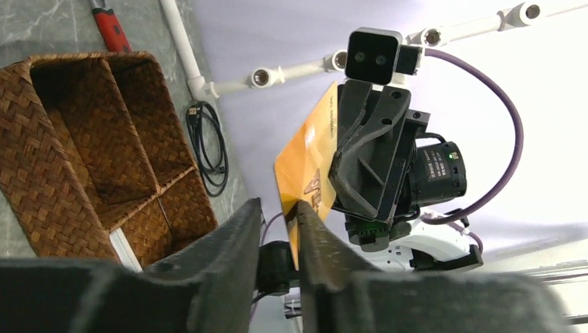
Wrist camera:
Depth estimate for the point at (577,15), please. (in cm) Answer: 70.7 cm
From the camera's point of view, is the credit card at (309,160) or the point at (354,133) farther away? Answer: the point at (354,133)
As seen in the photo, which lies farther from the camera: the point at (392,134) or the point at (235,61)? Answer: the point at (235,61)
